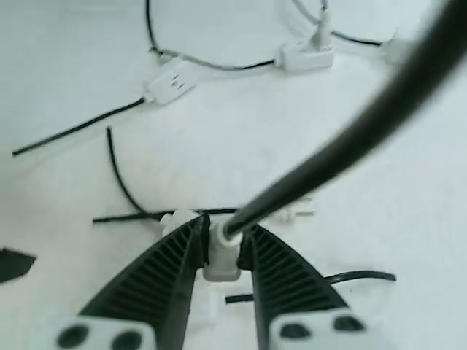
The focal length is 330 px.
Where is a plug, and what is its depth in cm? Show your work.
Pixel: (177, 76)
Endpoints: (145, 99), (193, 64)
Span in the image = √((193 − 145)² + (99 − 64)²) = 59 px
Actual span ≈ 5.7 cm
Depth = focal length × actual span ÷ span in the image = 330 × 5.7 ÷ 59 = 31.9 cm
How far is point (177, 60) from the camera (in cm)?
30.8
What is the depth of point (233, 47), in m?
0.332
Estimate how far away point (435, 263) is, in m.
0.217
